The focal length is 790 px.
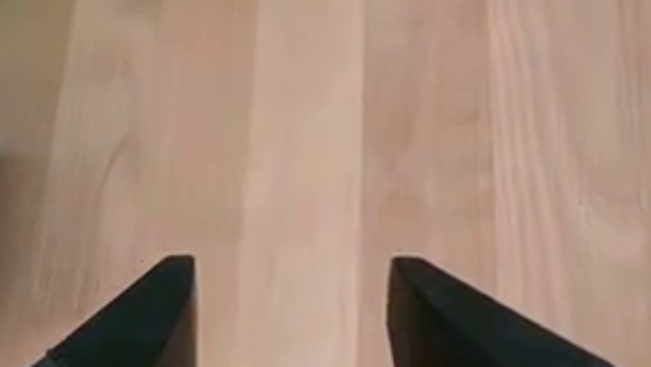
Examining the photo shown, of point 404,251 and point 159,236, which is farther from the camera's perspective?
point 159,236

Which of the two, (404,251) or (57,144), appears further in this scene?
(57,144)

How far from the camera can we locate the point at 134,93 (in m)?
0.338

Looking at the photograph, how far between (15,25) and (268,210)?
0.170 m

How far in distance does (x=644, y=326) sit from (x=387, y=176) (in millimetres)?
97

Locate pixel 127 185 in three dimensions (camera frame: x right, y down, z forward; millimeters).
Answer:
(-83, 1, 323)

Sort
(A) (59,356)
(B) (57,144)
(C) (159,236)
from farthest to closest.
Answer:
(B) (57,144)
(C) (159,236)
(A) (59,356)

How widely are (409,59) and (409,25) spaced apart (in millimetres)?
15

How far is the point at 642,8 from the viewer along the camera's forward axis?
11.57 inches

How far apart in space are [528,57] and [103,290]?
0.186 m

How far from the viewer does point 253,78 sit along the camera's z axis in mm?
325

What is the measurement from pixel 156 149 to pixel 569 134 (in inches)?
6.31

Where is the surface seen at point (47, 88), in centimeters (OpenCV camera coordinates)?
(-12.9, -4.4, 35.1)

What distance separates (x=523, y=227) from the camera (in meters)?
0.278

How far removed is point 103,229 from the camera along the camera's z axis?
319mm

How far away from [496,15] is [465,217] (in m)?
0.081

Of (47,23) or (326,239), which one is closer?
(326,239)

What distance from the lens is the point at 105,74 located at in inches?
13.62

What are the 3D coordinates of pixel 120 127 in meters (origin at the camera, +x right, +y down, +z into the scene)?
(-0.090, -0.024, 0.334)

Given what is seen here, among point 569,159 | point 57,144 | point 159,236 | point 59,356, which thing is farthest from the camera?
point 57,144

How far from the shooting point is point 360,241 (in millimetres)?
290

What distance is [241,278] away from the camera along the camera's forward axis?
0.297 metres

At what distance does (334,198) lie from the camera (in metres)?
0.299
